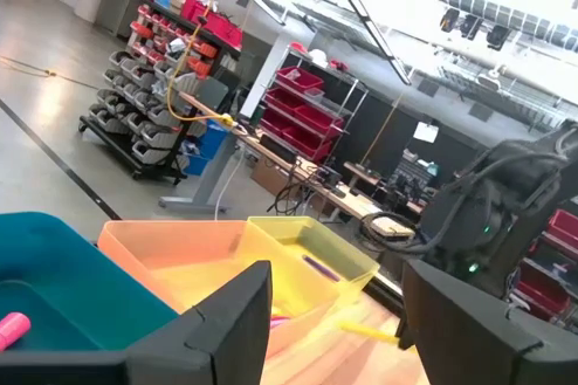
You point straight at the pink marker near (13, 327) after moving 218 mm to the left and 111 mm down.
Only counting the approach direction, the pink marker near (13, 327) is forward of the fingertip plane by 125 mm.
